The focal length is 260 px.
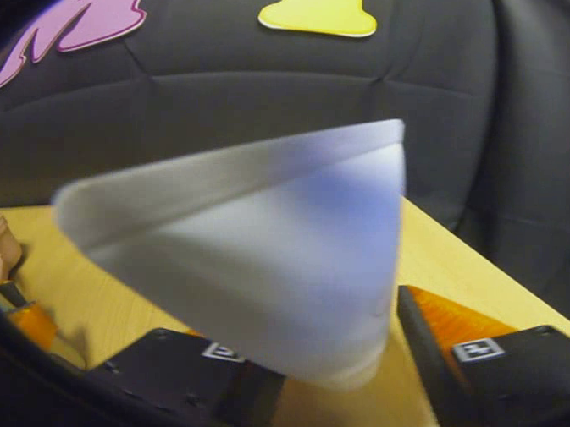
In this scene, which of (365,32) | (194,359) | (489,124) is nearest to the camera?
(194,359)

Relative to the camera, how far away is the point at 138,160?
351mm

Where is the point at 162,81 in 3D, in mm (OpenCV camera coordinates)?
(-202, -211, 289)

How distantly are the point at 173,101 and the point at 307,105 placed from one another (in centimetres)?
20.8

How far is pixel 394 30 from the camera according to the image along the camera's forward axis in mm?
274

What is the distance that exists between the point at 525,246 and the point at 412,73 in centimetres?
51.4

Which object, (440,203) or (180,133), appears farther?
(440,203)

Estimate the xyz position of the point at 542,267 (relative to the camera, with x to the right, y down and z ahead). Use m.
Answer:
(0.608, 0.169, 0.361)

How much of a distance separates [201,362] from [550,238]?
66.4 cm

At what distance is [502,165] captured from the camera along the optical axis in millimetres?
384

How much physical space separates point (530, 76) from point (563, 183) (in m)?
0.273

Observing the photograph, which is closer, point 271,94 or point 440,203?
point 271,94

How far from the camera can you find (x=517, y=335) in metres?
0.051

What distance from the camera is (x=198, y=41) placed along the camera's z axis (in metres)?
0.260

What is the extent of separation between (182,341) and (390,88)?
43.6 cm

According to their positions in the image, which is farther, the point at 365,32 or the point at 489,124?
the point at 489,124

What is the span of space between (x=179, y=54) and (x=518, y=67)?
0.628 m

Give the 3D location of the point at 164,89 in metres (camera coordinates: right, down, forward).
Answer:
(-0.196, -0.198, 0.298)

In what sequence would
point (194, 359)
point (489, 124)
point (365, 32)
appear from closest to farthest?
point (194, 359) < point (365, 32) < point (489, 124)

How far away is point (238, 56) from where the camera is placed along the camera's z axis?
0.944 feet

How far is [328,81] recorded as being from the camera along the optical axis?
326mm

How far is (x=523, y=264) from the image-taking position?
405 mm

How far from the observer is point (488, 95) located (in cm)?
34.0
